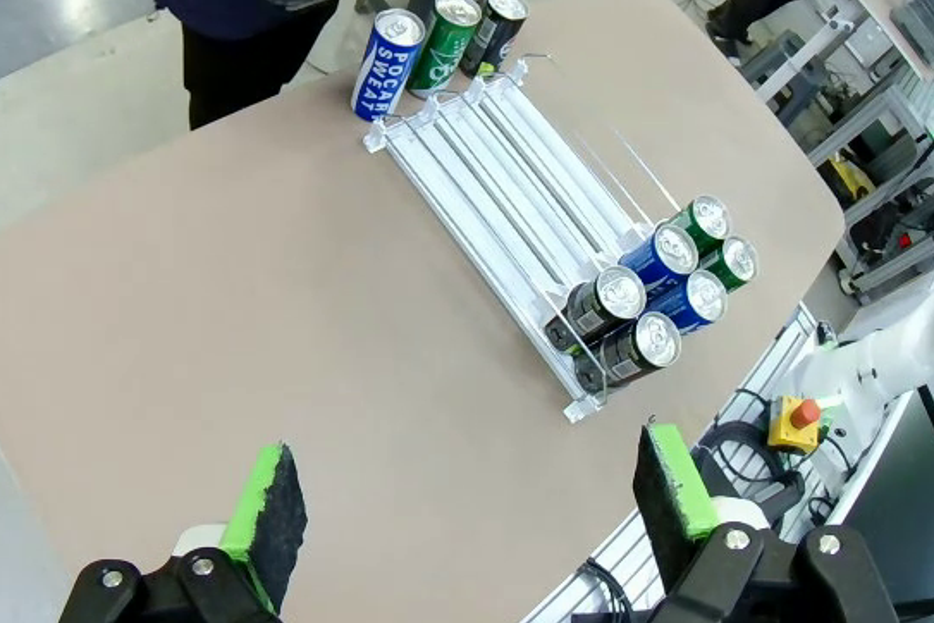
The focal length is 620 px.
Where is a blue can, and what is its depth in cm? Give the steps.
Location: (668, 255)
Edges: (647, 239), (680, 279)
Span in the image = √((680 - 647)² + (279 - 239)²) = 52 px
Real span ≈ 4.9 cm
Depth = focal length × real span / span in the image = 620 × 4.9 / 52 = 58.4 cm
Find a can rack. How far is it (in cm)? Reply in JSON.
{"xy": [522, 203], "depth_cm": 70.0}
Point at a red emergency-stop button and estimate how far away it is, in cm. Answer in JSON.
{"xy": [805, 413], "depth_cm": 78.3}
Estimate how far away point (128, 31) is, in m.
1.687
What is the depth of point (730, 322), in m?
0.736
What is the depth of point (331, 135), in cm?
66.9
